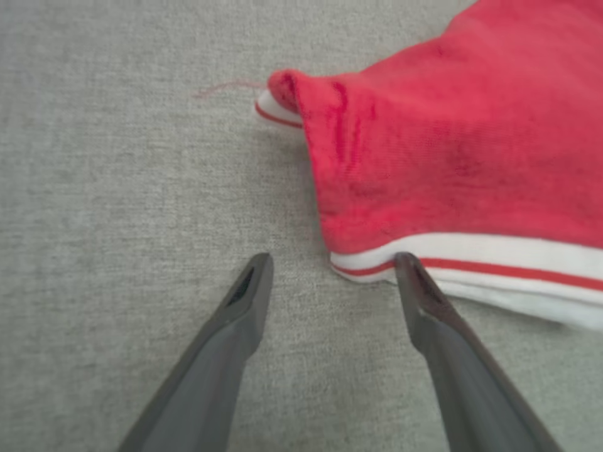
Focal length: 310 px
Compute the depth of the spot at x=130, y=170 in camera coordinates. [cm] Around 10.8 centimeters
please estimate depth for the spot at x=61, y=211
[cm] Around 10.0 centimeters
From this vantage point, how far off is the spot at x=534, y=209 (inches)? Around 3.8 inches
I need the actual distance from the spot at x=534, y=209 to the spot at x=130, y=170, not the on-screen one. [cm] Around 13.7 centimeters
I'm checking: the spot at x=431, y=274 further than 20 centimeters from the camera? No
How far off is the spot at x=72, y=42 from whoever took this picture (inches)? Around 4.9 inches
